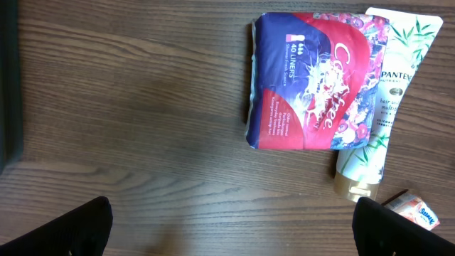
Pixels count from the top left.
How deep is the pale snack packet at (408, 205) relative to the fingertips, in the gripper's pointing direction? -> Looks like 15.6 centimetres.
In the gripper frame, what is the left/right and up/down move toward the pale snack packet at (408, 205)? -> Move the gripper 23.8 centimetres right and 15.1 centimetres down.
